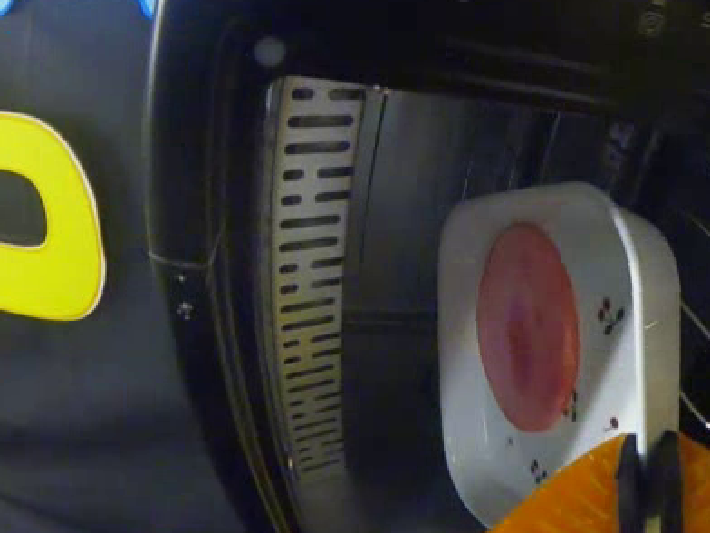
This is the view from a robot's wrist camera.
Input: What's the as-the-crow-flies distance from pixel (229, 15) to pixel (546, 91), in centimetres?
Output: 5.7 centimetres
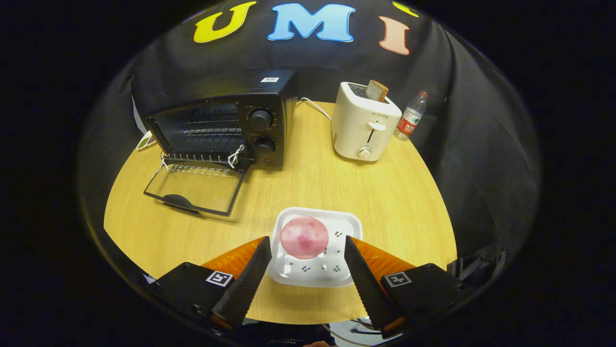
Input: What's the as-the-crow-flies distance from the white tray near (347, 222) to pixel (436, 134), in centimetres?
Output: 82.8 centimetres
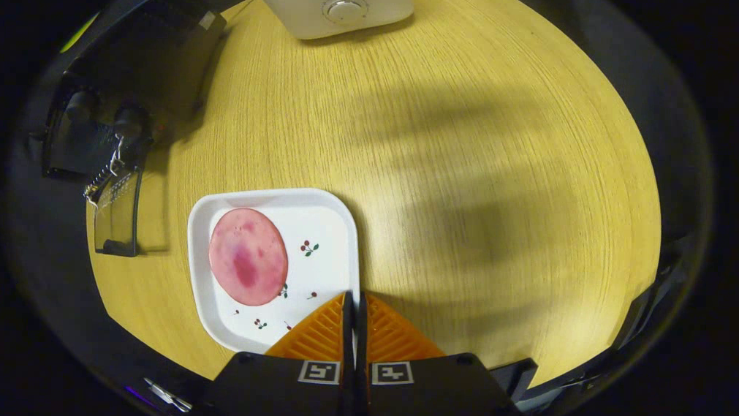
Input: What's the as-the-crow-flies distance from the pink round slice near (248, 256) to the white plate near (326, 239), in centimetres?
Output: 6.4 centimetres
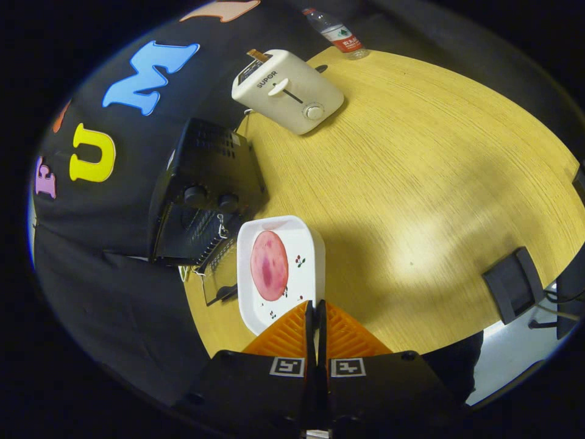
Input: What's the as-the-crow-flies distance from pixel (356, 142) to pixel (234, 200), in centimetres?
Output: 22.8 centimetres
